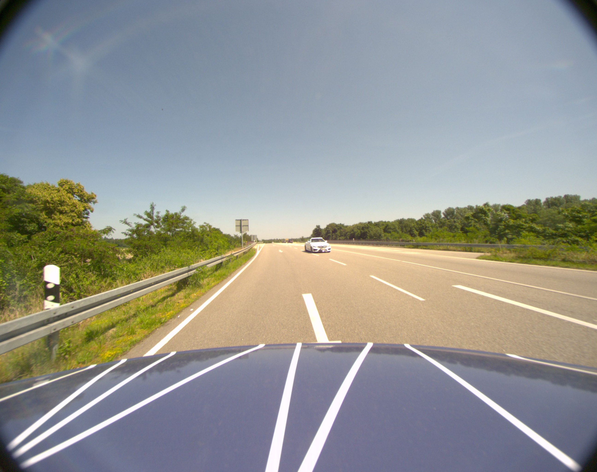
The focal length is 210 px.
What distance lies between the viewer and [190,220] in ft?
78.2

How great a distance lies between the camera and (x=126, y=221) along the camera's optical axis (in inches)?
665

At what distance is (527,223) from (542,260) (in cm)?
2061

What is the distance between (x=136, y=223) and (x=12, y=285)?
53.2 feet

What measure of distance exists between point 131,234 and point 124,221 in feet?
4.42

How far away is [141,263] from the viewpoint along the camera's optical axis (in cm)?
1381

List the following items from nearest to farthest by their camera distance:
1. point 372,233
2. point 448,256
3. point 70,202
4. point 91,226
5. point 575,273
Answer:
point 575,273 → point 448,256 → point 70,202 → point 91,226 → point 372,233

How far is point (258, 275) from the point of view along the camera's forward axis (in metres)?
9.42

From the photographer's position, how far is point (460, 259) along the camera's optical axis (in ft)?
40.9

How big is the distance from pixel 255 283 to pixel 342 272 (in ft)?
12.4

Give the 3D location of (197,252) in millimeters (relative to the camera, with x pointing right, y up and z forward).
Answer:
(-9267, -1242, 18966)

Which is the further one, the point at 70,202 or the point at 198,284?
the point at 70,202

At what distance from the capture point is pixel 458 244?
20929 millimetres

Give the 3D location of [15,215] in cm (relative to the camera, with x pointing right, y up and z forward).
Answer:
(-931, 74, 687)

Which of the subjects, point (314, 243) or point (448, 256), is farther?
point (314, 243)

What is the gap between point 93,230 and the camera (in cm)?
2286

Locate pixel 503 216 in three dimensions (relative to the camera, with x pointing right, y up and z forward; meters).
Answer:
(23.19, 2.45, 23.88)

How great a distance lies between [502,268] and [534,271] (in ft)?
3.34

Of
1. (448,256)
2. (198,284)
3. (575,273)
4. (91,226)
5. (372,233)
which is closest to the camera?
(198,284)

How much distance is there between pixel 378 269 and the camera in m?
9.70

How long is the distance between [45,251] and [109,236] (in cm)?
291

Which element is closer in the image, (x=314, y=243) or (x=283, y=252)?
(x=314, y=243)

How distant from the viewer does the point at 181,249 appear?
15652 mm
